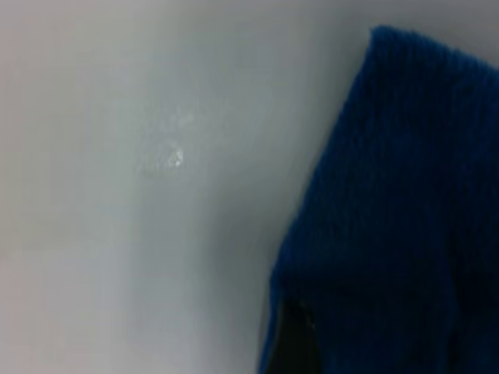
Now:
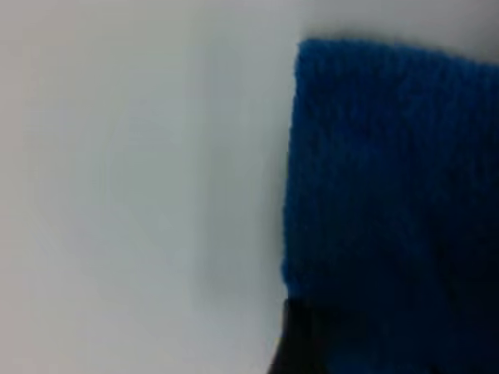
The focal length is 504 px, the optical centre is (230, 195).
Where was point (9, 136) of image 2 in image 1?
out of view
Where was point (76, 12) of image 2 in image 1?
out of view
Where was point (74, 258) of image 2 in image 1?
out of view
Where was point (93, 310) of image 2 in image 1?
out of view
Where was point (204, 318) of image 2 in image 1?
[74, 257]
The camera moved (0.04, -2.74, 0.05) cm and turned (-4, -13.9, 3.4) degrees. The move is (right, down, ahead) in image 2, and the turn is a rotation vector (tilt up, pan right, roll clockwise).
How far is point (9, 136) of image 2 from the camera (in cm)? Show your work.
Match in image 1: out of view, so can't triangulate
Estimated depth ≈ 13.9 cm
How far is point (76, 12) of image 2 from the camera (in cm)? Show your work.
Match in image 1: out of view, so can't triangulate
Estimated depth ≈ 12.5 cm
